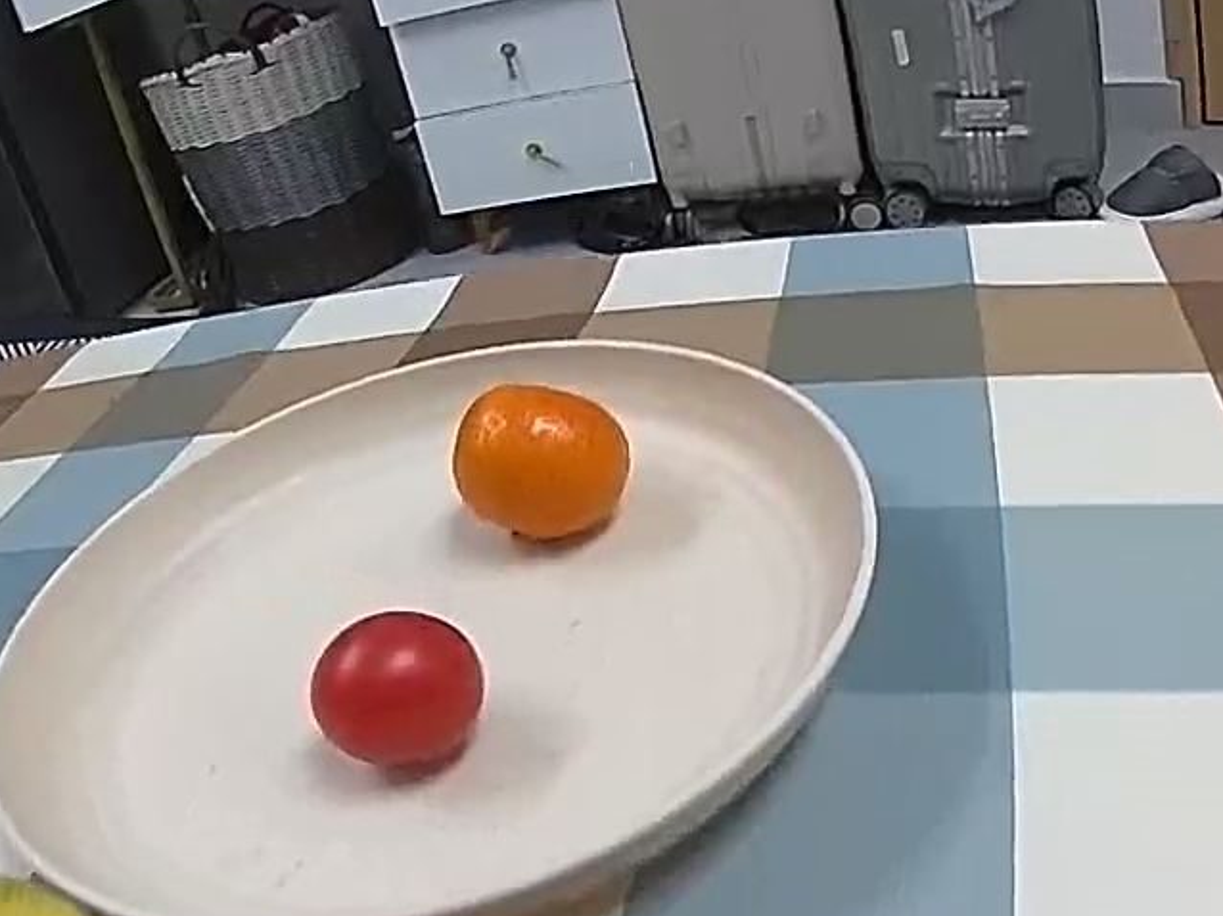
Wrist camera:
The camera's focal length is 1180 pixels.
Determine whether the red tomato near (x=393, y=690) must move left or right to become horizontally centred in the image. Right.
At a 60 millimeters opening, is the red tomato near (x=393, y=690) too wide for the gripper fingers? No.
